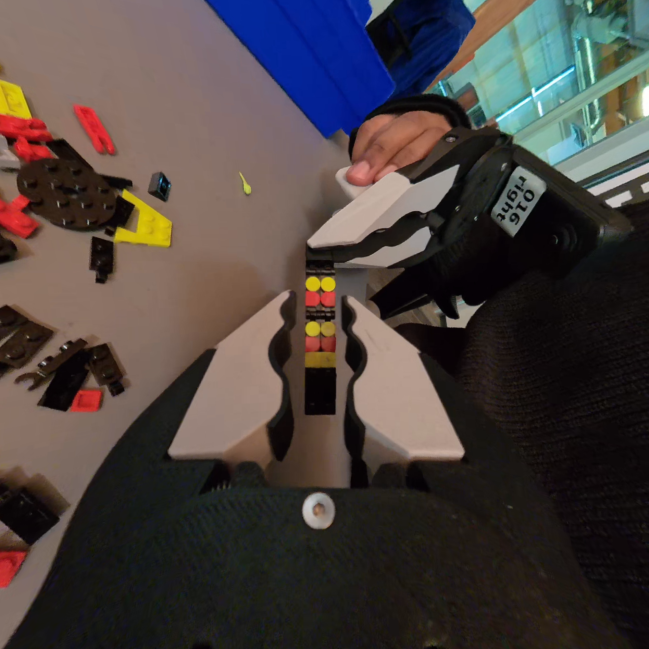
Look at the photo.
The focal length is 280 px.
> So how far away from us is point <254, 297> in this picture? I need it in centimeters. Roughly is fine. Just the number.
19
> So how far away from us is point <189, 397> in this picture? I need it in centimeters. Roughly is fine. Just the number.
8
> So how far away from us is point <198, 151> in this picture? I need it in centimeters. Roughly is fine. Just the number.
19
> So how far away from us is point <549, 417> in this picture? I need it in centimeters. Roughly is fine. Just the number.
19
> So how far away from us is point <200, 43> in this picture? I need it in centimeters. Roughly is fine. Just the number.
23
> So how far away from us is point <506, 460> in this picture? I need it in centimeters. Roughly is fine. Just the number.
6
